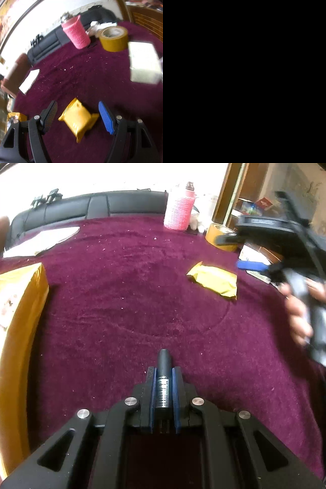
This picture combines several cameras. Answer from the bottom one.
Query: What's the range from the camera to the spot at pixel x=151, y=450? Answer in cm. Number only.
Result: 8.8
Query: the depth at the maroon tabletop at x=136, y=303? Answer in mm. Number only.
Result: 180
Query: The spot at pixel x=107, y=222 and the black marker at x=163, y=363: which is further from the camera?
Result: spot at pixel x=107, y=222
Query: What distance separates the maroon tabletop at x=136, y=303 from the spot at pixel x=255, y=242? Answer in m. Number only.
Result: 0.178
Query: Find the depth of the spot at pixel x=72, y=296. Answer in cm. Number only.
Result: 17.0
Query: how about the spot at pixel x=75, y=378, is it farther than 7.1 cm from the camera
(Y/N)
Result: Y
